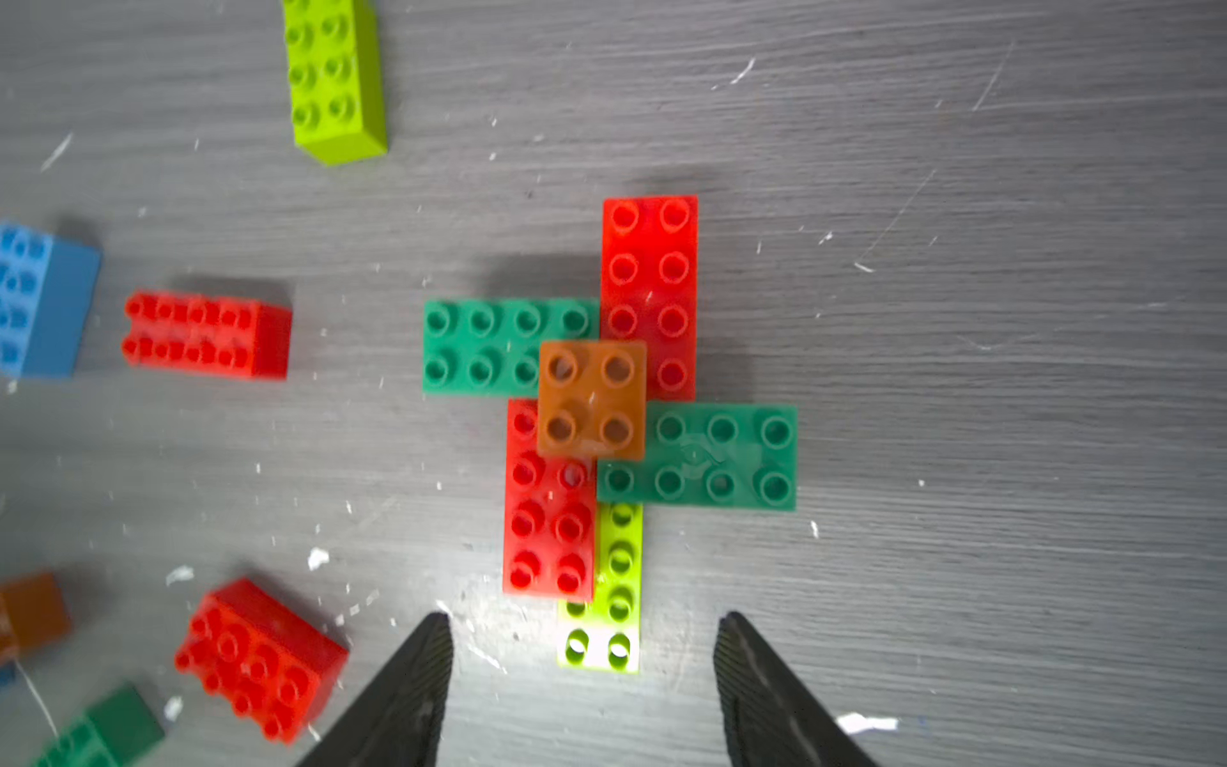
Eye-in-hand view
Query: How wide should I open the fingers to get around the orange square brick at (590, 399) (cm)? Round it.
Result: 3
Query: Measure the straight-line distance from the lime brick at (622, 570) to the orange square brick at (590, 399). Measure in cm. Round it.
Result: 7
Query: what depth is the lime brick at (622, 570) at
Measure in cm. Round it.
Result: 16
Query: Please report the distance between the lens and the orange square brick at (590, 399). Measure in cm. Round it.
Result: 12
